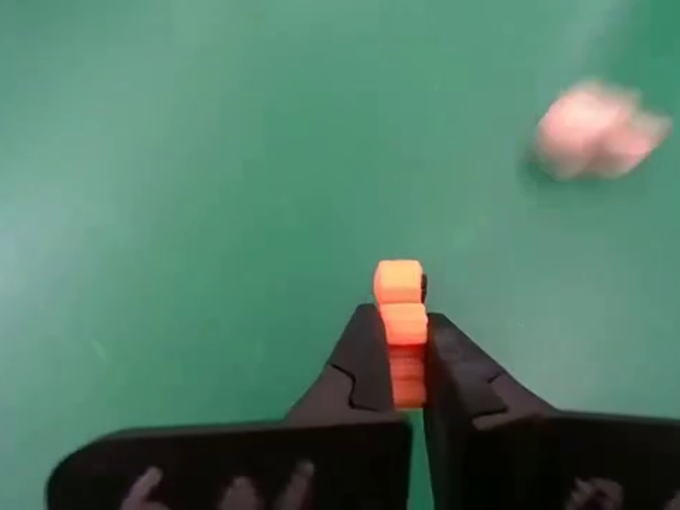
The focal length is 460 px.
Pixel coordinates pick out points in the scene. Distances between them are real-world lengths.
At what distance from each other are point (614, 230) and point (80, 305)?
0.174 m

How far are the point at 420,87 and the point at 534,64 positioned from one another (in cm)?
4.4

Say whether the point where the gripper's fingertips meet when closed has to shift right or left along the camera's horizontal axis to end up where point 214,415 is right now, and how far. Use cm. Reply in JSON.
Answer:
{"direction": "left", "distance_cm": 5.1}

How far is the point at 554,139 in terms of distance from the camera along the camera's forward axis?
0.144m

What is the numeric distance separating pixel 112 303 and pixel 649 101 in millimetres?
197

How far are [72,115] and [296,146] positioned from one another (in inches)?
3.45

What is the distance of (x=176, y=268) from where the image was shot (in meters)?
0.152

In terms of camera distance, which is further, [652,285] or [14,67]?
[14,67]

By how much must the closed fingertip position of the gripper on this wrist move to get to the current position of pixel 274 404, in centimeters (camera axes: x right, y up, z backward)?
(-3.4, -2.5, -2.6)

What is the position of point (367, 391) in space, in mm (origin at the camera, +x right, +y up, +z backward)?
(4, -20, -67)

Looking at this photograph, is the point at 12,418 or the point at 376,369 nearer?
the point at 376,369

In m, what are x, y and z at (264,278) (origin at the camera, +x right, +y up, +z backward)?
(-0.024, -0.007, -0.148)

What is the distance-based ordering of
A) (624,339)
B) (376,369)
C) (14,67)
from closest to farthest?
1. (376,369)
2. (624,339)
3. (14,67)

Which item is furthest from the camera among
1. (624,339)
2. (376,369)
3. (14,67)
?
(14,67)

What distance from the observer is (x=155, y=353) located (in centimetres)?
14.3

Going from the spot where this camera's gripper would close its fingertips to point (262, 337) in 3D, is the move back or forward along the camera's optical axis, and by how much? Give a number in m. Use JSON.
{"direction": "forward", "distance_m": 0.032}

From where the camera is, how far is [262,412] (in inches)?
5.27

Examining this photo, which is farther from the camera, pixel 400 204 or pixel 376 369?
pixel 400 204

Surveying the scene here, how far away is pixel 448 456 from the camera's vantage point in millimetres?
72

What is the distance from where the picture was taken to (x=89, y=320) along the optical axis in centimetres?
14.8

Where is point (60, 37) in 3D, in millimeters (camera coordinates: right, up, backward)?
(-114, 89, -190)

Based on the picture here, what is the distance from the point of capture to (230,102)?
0.564 ft

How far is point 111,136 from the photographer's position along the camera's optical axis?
0.561 ft

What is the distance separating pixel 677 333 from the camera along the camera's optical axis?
0.131 m

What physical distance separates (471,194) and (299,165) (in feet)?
0.196

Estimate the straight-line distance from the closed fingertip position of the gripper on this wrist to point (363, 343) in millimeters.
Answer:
26

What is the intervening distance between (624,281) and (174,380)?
0.141m
